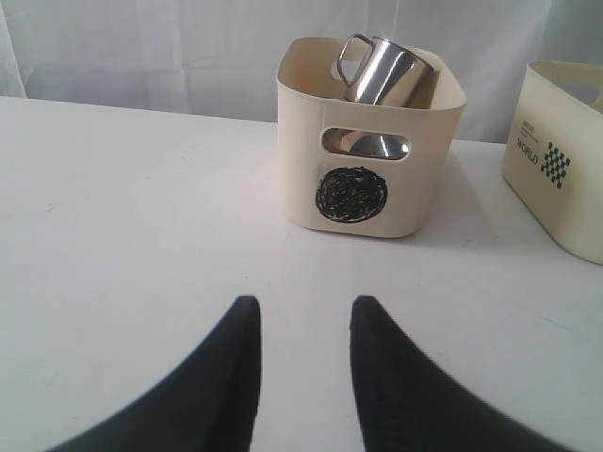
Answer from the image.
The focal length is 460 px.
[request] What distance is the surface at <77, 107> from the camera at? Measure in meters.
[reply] Approx. 0.718 m
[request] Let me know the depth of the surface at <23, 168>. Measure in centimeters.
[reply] Approx. 53.9 cm
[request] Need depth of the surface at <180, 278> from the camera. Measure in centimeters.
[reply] Approx. 39.6 cm
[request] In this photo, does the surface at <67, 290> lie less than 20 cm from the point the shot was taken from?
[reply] No
